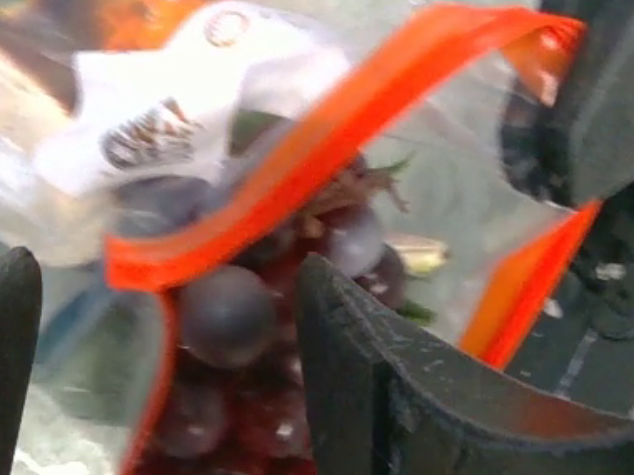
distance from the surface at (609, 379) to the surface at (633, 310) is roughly 1.8 inches
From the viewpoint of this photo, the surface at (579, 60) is 4.0 inches away.
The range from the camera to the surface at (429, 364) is 3.7 inches.
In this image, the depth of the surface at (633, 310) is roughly 18.7 inches.
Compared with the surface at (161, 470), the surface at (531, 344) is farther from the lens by 11.6 inches.
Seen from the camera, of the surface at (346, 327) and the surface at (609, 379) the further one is the surface at (609, 379).
